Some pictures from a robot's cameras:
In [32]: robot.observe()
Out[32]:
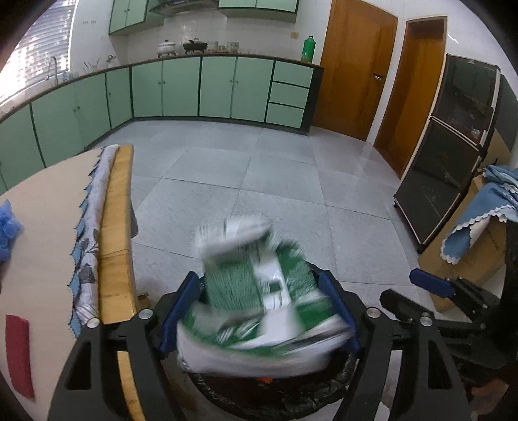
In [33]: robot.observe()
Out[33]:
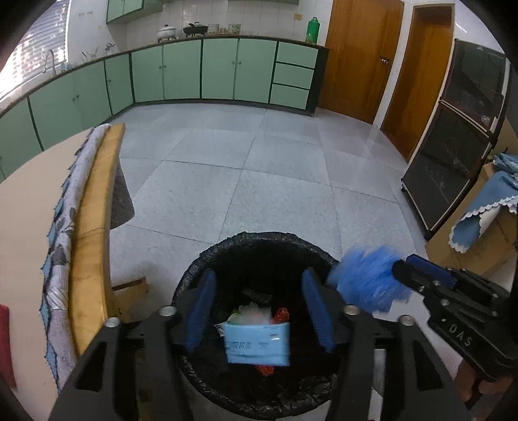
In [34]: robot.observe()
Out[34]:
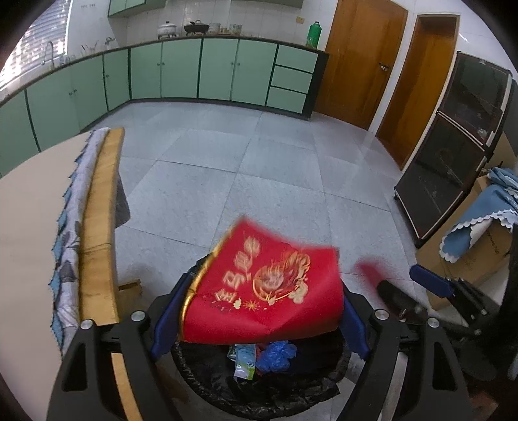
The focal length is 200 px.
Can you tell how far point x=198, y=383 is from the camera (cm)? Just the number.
20.4
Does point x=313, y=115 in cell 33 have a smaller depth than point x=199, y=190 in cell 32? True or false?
False.
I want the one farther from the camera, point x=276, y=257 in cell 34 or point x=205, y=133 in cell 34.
point x=205, y=133 in cell 34
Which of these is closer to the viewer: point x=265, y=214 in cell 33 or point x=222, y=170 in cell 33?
point x=265, y=214 in cell 33
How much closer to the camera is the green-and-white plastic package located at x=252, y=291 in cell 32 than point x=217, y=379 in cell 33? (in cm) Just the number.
14.5
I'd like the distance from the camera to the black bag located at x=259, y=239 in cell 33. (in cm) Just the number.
37.2
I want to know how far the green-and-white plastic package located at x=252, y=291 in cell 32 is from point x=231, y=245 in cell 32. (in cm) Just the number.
3.1
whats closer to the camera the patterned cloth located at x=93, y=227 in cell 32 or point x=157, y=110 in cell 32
patterned cloth located at x=93, y=227 in cell 32
